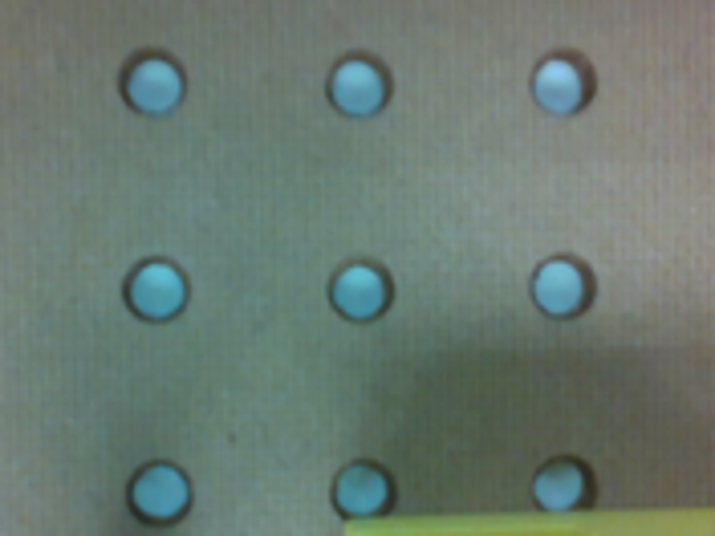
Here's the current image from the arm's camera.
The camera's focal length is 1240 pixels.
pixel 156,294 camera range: 15 cm
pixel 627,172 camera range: 16 cm
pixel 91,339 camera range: 15 cm
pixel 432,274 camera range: 16 cm
